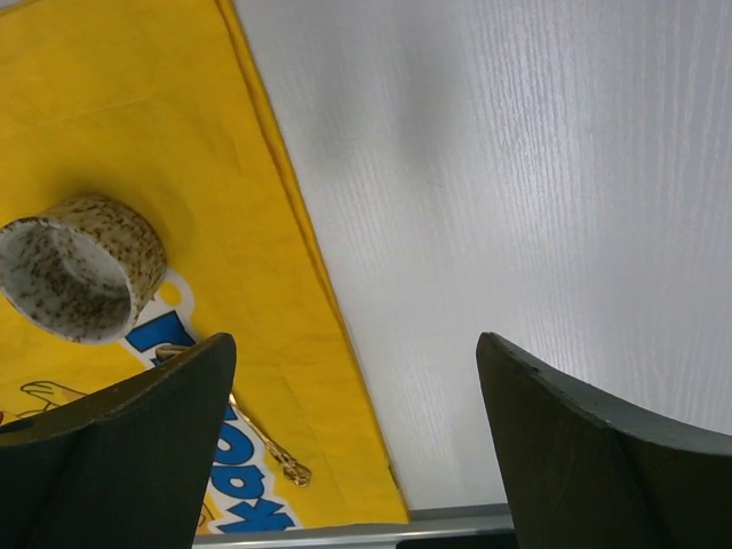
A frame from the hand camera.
1. Looking at this photo, is point [477, 491] farther from the camera than point [690, 48]? Return a boolean.
true
2. Looking at this photo, is point [21, 309] farther from the camera than point [81, 45]? Return a boolean.
true
3. Looking at this photo, is point [413, 173] farther from the camera than point [570, 459]? Return a boolean.
true
4. What's the range from the camera to point [71, 507] (cm)?
6.5 cm
5. Roughly how far is point [690, 48] from point [81, 45] in the actual scene (cm)?
25.1 cm
